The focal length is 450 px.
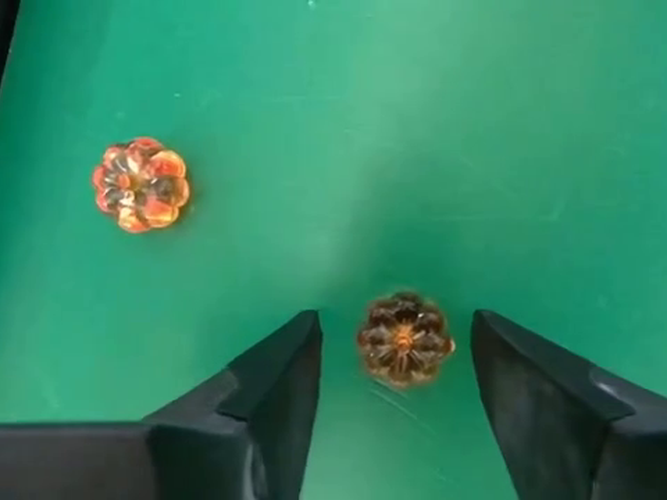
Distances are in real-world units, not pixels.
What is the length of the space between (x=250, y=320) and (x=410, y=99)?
6.7 centimetres

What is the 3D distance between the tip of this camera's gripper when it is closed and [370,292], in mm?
12

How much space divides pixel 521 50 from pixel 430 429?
94 millimetres

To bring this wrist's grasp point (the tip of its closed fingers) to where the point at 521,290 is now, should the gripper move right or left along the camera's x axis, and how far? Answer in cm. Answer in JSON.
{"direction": "right", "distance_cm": 3.0}

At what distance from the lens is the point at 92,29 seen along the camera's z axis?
0.120 meters

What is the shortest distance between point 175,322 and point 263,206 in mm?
37

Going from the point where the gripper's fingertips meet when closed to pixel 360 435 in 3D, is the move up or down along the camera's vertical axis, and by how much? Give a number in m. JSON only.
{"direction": "down", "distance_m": 0.026}

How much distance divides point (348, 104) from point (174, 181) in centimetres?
4.7

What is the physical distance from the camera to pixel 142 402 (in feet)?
0.384

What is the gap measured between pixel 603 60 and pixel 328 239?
77 mm

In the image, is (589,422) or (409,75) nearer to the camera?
(589,422)

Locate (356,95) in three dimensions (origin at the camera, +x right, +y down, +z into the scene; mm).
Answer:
(6, -38, 109)

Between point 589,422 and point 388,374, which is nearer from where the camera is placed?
point 589,422

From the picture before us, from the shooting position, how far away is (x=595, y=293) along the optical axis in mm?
103

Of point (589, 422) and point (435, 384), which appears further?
point (435, 384)

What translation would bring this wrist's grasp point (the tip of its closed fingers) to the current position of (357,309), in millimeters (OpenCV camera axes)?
(-9, -6, 2)

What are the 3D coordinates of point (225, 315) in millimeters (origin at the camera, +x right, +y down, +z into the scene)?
(-27, 17, 114)

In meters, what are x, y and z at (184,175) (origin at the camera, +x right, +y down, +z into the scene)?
(-0.038, -0.019, 0.116)

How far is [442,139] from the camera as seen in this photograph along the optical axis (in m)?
0.107

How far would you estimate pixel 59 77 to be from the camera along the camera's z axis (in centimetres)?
12.1

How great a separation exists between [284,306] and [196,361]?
0.027 m

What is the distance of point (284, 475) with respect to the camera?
0.246 feet

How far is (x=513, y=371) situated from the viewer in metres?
0.081

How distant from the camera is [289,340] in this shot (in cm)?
8.8

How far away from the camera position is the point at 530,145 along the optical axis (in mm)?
104
